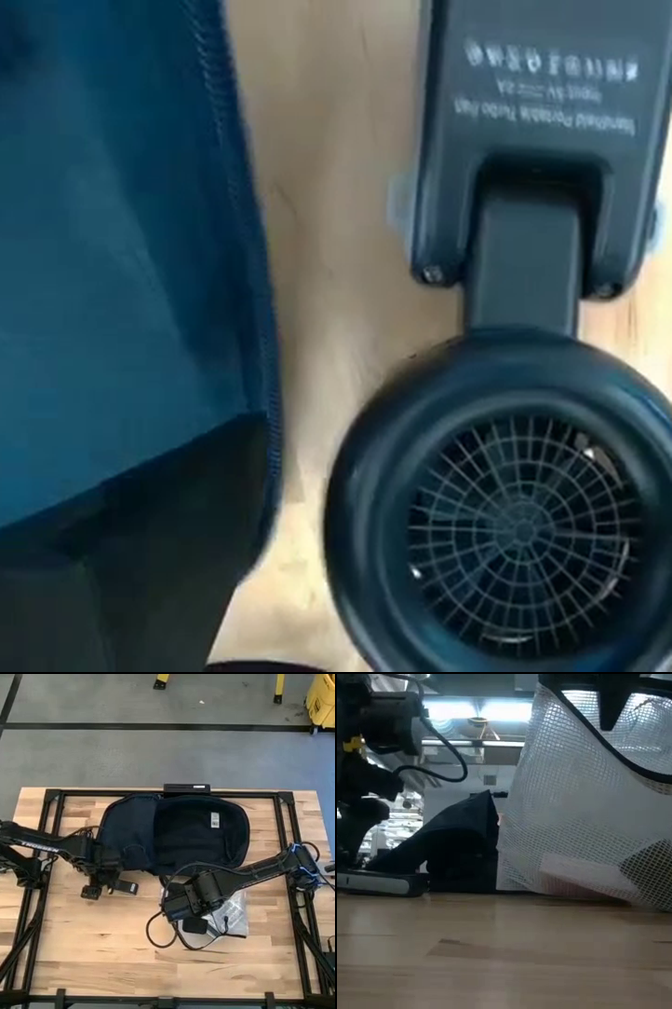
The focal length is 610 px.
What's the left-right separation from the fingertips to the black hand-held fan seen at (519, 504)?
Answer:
right: 0.3 centimetres
